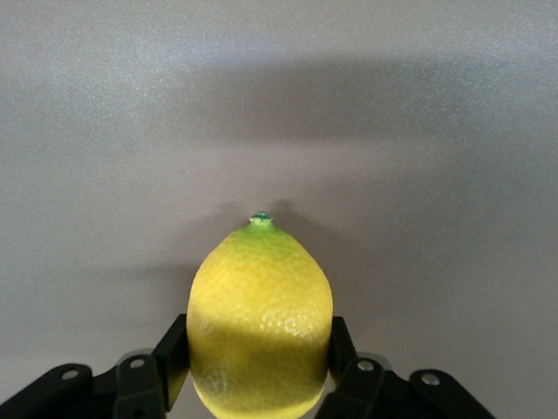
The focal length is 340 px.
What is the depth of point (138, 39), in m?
0.134
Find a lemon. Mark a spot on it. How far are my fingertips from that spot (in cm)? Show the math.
Where the fingertips would meet: at (260, 341), depth ≈ 16.4 cm
Lemon: at (260, 305), depth ≈ 12.0 cm
Forward = object depth − fingertip depth = 12.0 − 16.4 = -4.4 cm
Right of the fingertips ≈ 0.3 cm
Down from the fingertips ≈ -3.0 cm
Straight-line distance = √(forward² + right² + down²) = √((-4.4)² + 0.3² + (-3.0)²) = 5.3 cm
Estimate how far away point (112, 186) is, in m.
0.153
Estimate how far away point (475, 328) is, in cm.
18.7
